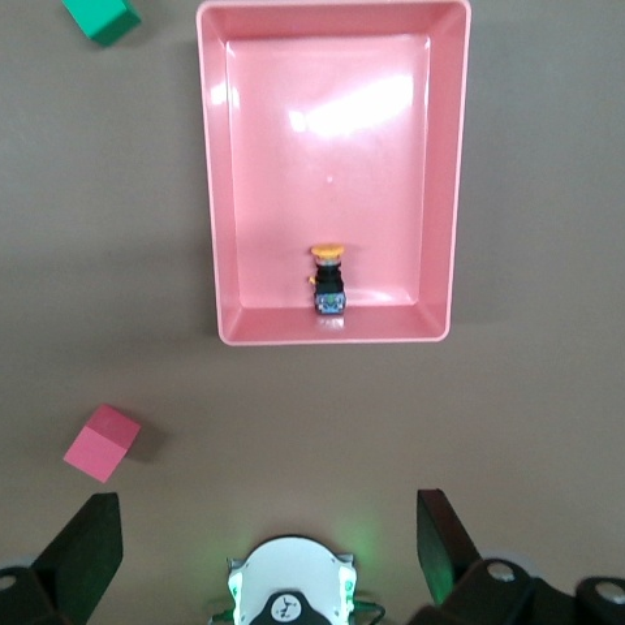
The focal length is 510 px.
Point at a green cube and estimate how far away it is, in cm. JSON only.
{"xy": [104, 20], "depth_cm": 48.4}
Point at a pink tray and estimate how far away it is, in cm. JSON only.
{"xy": [335, 98], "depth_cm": 54.8}
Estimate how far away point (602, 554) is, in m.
0.741
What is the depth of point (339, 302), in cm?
59.5
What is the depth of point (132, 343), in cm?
63.8
